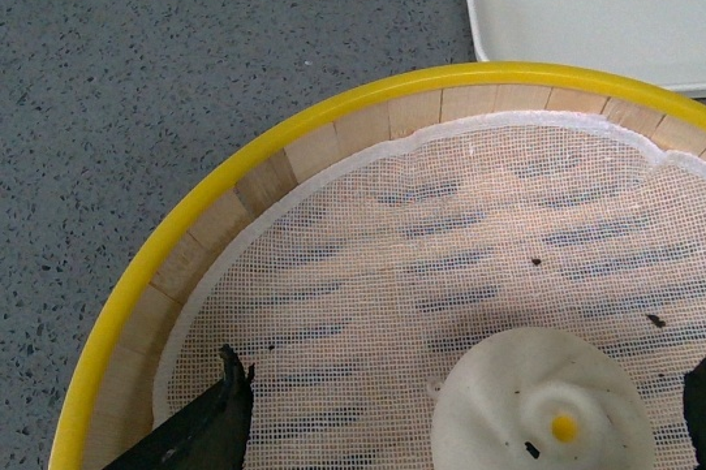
How far to the side of the end effector does the basket seen at (651, 18) lie? Roughly is fine. -> Right 107 millimetres
to point at the bun seen at (541, 443) how must the gripper move in left right and up down
Roughly is fine. -> Right 19 millimetres and down 20 millimetres
What is the distance between the camera and the bun seen at (541, 443)? Roughly is fine. -> 115 millimetres
To center the gripper's aim on the basket seen at (651, 18), which vertical direction in the camera picture? -> Up
Along the gripper's forward direction, how far do the fingertips have left to the basket seen at (651, 18)? Roughly is fine. -> 205 millimetres
